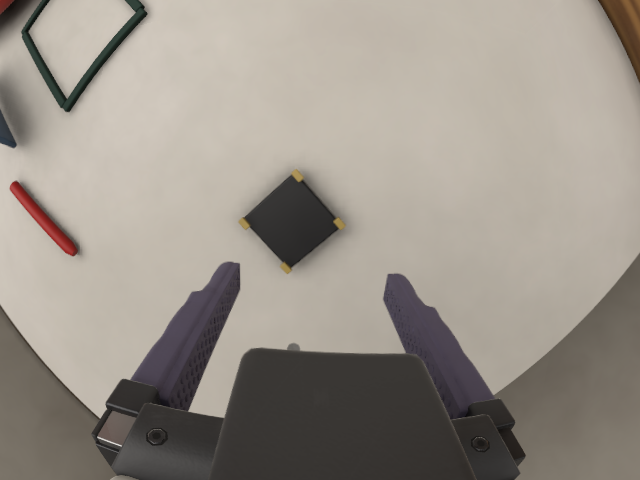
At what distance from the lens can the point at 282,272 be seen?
279 millimetres

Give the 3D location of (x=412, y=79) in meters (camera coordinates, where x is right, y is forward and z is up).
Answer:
(0.080, 0.230, 0.138)

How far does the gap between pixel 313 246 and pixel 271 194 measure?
0.184 ft

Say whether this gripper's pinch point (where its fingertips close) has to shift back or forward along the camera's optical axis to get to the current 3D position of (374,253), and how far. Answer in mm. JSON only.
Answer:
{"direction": "forward", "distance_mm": 107}

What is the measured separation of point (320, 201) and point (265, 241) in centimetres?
5.8

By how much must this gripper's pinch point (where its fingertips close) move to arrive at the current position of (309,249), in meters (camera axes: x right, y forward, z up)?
(-0.005, 0.091, 0.015)

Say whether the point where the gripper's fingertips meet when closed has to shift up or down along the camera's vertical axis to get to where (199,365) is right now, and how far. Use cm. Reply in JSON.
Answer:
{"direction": "down", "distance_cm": 2.0}

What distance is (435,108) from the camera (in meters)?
0.237

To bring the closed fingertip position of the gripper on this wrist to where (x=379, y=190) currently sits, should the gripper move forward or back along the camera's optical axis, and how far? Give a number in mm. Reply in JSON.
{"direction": "forward", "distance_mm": 91}

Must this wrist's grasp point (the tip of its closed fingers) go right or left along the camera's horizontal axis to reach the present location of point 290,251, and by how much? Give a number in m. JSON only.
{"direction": "left", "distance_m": 0.021}

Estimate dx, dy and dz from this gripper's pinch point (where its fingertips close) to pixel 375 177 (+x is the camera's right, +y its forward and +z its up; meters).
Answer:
(0.051, 0.088, 0.077)

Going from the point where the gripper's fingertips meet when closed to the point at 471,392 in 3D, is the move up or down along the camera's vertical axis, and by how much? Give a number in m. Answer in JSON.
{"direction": "down", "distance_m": 0.023}

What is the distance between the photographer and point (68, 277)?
0.284 meters

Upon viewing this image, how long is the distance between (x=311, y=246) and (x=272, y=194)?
54mm

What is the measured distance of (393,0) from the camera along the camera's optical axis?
0.208m

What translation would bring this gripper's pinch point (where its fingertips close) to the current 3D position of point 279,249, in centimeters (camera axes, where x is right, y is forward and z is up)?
(-3.1, 9.1, 1.5)

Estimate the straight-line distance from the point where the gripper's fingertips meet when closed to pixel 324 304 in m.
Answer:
0.128

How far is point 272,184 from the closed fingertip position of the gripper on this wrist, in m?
0.120

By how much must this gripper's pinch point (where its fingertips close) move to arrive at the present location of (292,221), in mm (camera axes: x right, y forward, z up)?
(-19, 84, 39)

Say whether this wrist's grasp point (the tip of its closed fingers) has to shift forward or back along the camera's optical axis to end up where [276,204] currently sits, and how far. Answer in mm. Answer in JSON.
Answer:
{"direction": "forward", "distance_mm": 80}
